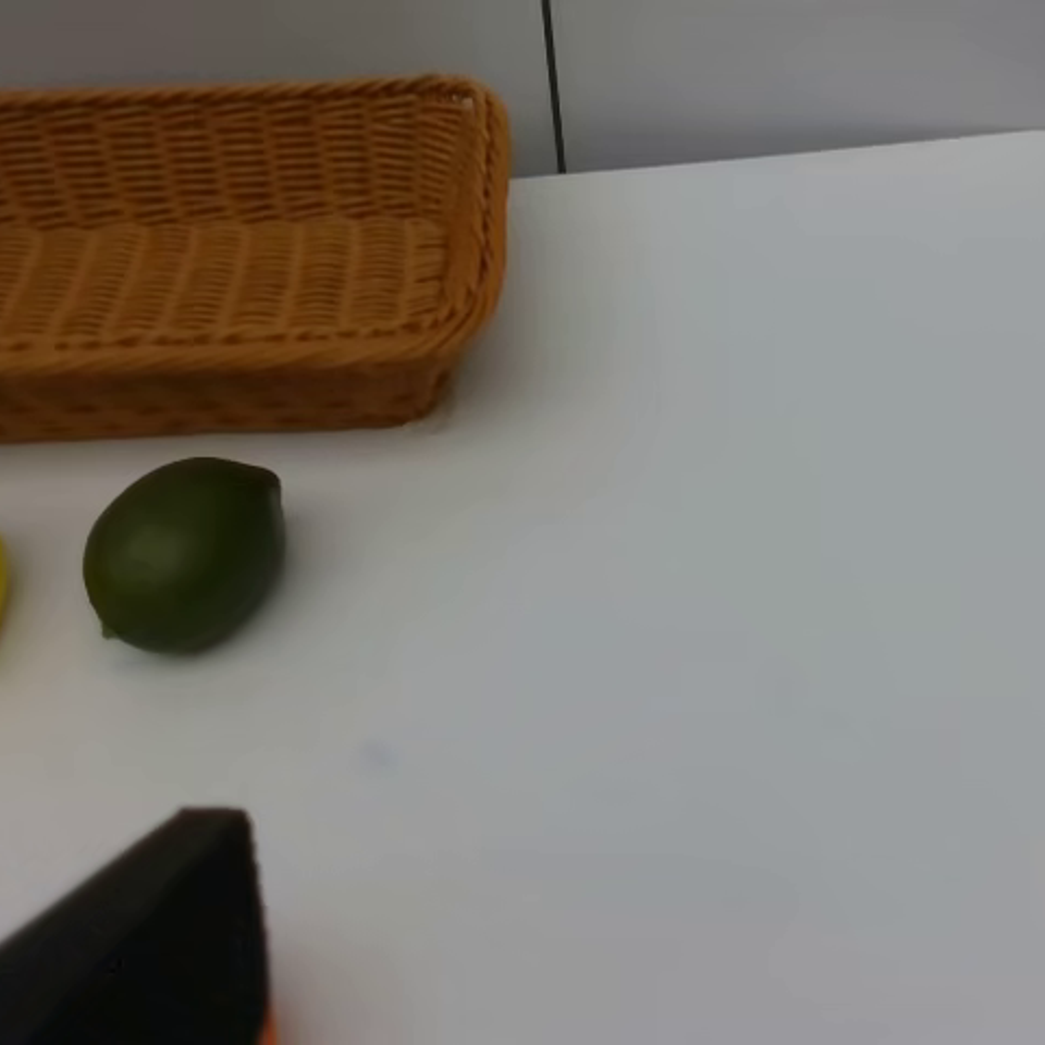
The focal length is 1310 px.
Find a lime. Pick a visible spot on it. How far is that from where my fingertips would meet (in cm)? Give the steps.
Where the fingertips would meet: at (728, 868), depth ~ 12.0 cm
Lime: at (183, 556), depth ~ 44.3 cm
Ahead = object depth - fingertip depth = 44.3 - 12.0 = 32.3 cm
Right of the fingertips ~ -17.0 cm
Down from the fingertips ~ -2.2 cm
Distance = sqrt(ahead**2 + right**2 + down**2) = sqrt(32.3**2 + (-17.0)**2 + (-2.2)**2) = 36.6 cm
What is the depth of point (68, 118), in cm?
61.1
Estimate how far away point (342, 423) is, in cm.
54.5
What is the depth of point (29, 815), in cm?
42.8
